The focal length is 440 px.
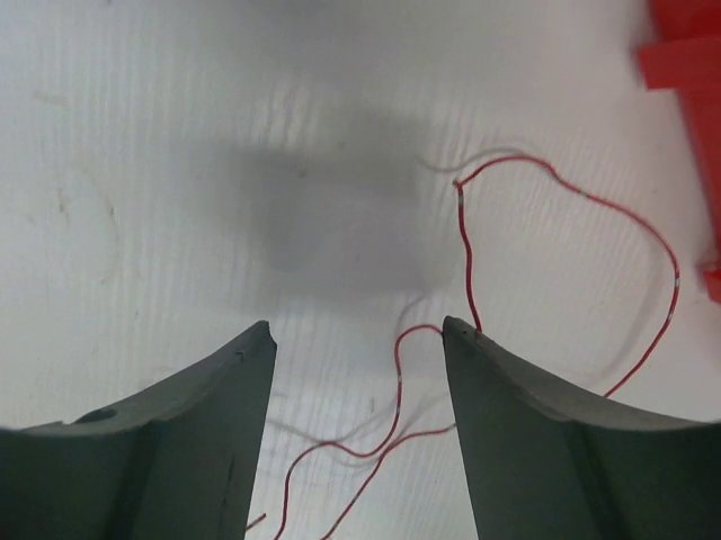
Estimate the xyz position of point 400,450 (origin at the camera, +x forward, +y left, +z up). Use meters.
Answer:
(0.198, -0.017, -0.079)

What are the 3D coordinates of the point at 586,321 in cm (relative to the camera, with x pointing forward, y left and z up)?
(17.7, -9.1, -1.8)

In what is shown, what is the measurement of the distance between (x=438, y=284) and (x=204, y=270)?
8.9 centimetres

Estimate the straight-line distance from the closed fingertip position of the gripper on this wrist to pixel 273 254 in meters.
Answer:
0.04

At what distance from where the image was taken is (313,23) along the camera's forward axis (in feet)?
0.45

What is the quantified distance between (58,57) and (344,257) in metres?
0.11

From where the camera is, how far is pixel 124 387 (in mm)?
181

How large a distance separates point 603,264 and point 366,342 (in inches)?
3.81

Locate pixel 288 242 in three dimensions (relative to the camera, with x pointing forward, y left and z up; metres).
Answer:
(0.161, 0.027, 0.012)

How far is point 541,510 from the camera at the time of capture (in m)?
0.07

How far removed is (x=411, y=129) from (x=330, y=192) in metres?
0.04

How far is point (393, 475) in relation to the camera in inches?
7.99

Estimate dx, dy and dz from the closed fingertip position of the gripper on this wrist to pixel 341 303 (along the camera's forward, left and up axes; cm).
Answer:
(2.1, 0.6, 0.7)

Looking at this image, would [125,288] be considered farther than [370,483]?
No

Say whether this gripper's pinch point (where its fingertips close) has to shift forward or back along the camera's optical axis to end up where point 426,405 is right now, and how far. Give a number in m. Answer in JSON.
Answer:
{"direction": "forward", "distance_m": 0.040}

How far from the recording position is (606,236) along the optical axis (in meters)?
0.17

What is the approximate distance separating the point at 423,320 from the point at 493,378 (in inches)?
3.10

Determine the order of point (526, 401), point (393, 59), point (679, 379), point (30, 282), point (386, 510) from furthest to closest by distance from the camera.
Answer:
point (386, 510), point (679, 379), point (30, 282), point (393, 59), point (526, 401)

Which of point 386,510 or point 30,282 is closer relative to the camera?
point 30,282

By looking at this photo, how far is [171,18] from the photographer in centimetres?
13.4

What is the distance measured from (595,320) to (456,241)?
6.9cm

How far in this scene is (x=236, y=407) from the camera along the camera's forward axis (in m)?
0.10

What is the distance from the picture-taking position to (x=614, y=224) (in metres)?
0.16

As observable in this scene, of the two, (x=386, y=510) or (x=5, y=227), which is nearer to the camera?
(x=5, y=227)

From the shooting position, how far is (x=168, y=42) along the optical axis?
13.6 cm

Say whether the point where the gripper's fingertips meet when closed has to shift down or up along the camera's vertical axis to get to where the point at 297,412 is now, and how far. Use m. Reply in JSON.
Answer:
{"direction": "down", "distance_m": 0.041}

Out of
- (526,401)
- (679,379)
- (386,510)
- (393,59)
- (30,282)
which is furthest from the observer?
(386,510)
